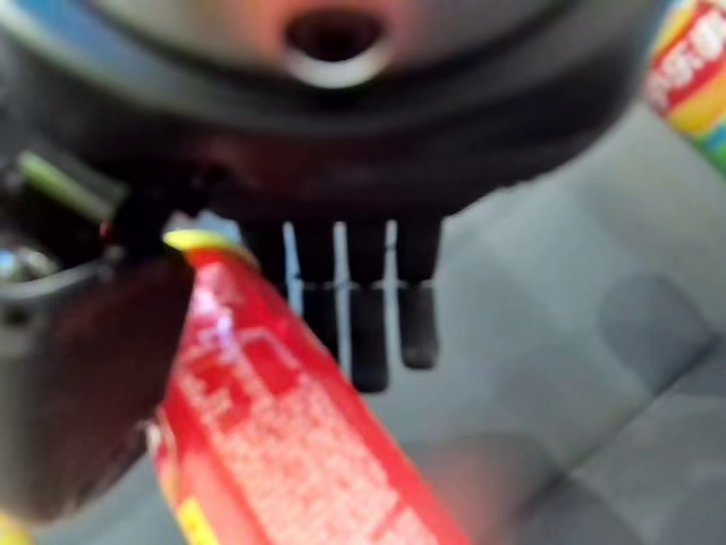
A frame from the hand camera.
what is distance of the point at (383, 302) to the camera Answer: It's 12.4 centimetres away.
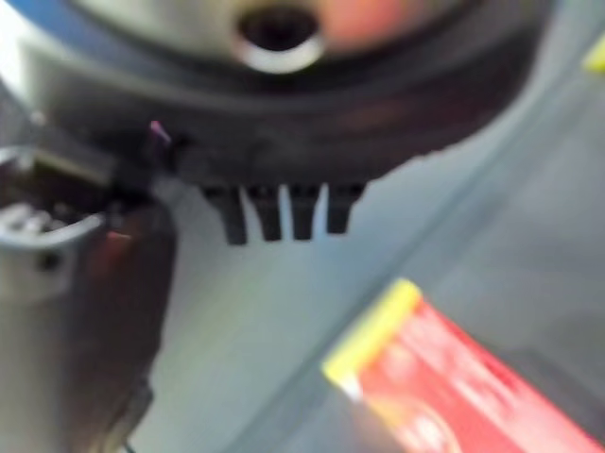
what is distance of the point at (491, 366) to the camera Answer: It's 14.5 centimetres away.
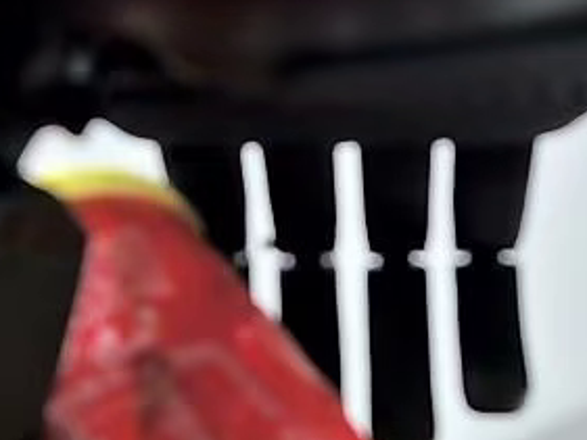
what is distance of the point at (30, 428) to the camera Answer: It's 7.7 centimetres away.
